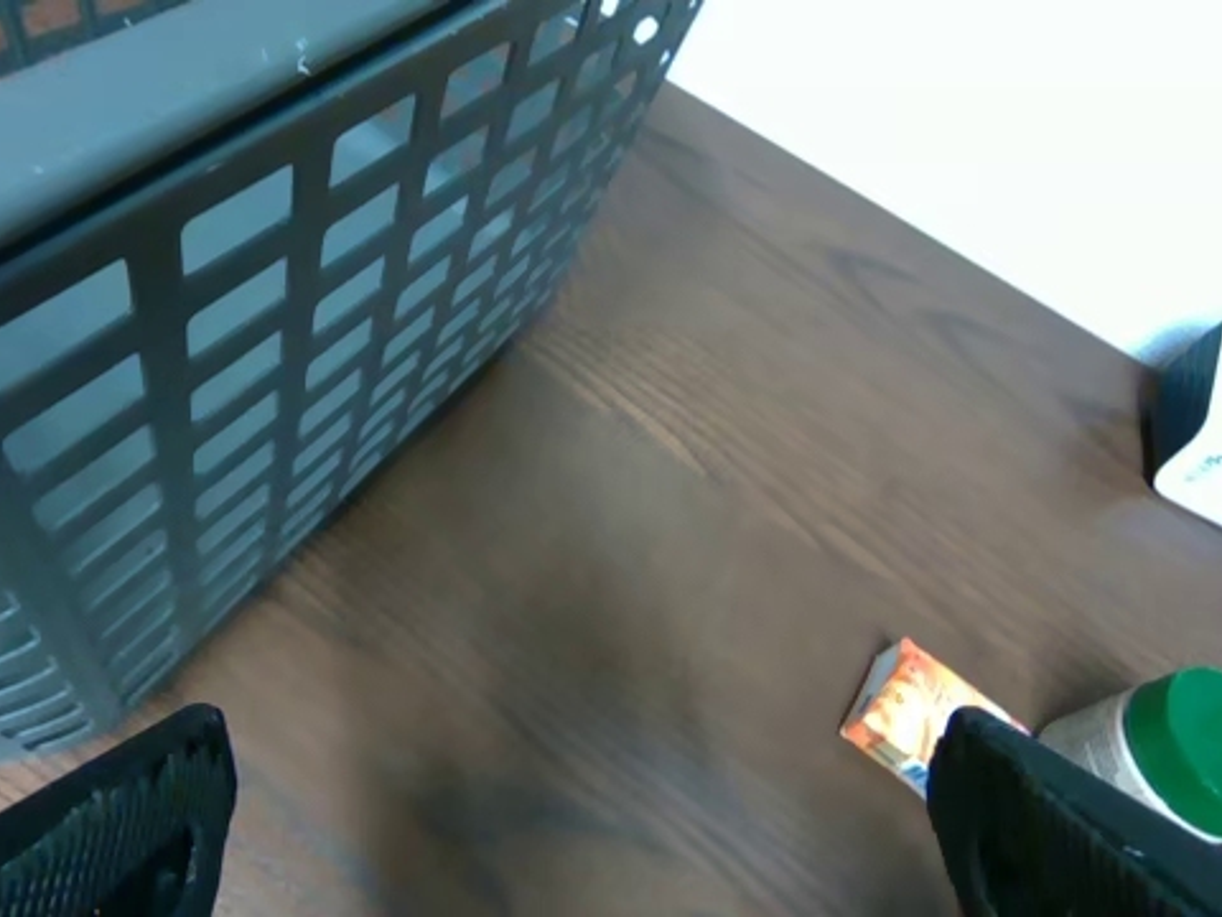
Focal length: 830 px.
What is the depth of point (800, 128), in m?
0.63
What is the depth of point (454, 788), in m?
0.32
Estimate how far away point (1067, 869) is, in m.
0.07
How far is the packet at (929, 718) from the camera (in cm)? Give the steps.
Physical span ≈ 5.4 cm
Edges: (891, 771), (961, 677)
Span in the image = √((961 - 891)² + (771 - 677)²) = 117 px
Distance = focal length · physical span / span in the image = 830 · 5.4 / 117 = 38.3 cm
